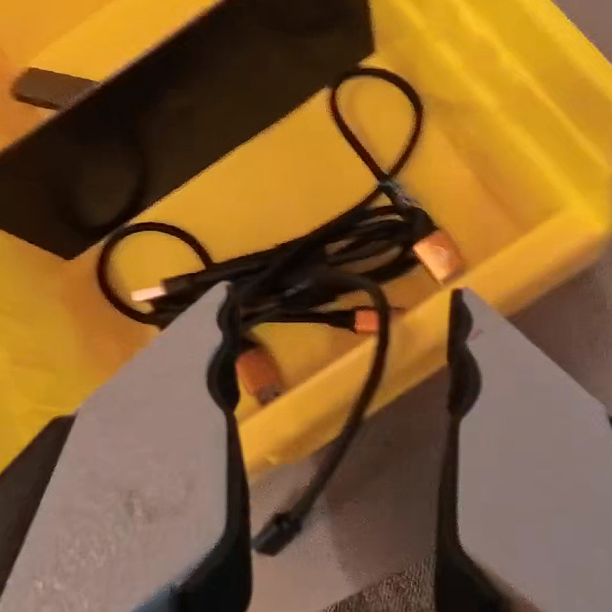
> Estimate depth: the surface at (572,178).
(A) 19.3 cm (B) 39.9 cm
A
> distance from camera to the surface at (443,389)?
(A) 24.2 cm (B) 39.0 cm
A
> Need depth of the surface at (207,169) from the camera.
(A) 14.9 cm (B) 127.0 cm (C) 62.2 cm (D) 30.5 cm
D
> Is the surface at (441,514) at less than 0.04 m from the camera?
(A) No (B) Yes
A
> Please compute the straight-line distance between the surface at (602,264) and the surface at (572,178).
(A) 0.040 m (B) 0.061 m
B
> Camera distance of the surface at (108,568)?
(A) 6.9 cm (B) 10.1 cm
A
